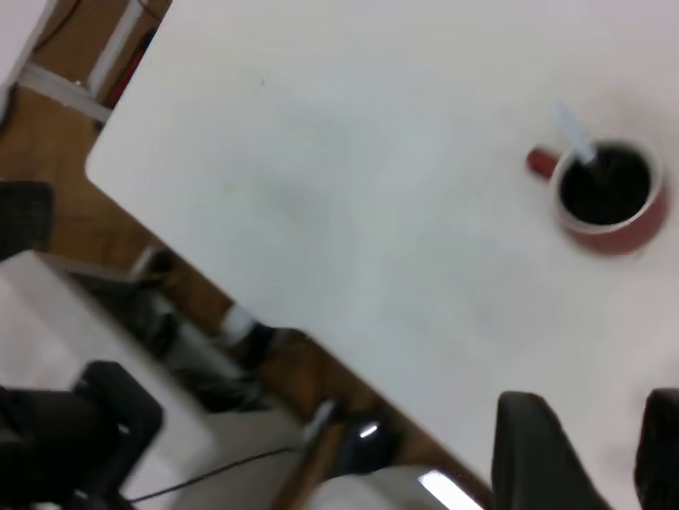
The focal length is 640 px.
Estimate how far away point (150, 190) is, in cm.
83.9
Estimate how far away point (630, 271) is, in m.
0.57
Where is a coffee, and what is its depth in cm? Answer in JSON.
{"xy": [607, 191], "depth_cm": 54.0}
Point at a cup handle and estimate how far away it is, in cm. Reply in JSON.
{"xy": [541, 159], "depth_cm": 60.1}
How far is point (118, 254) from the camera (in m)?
1.89
